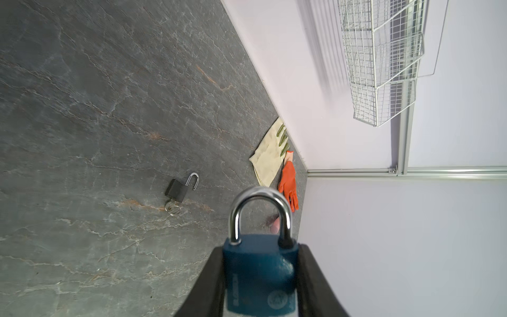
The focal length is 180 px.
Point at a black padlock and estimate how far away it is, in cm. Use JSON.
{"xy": [177, 190], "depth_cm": 30.6}
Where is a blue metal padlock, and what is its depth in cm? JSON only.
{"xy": [259, 256], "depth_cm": 8.2}
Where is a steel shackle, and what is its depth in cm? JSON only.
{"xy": [256, 193], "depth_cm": 8.6}
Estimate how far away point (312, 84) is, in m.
0.582
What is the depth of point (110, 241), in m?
0.236
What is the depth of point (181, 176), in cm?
32.6
